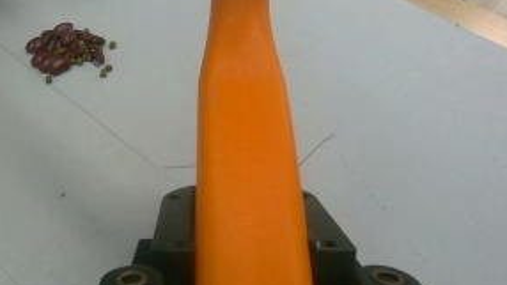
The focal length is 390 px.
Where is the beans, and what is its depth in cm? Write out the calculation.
Position in the image: (68, 46)
Opposite edges: (32, 56), (101, 38)
Apparent size = sqrt((101 - 32)^2 + (56 - 38)^2) = 71 px
Physical size ≈ 4.7 cm
Distance from the camera = focal length * physical size / apparent size = 390 * 4.7 / 71 = 25.8 cm
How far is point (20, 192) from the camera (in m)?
0.20
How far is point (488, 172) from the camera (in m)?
0.24
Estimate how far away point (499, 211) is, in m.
0.23
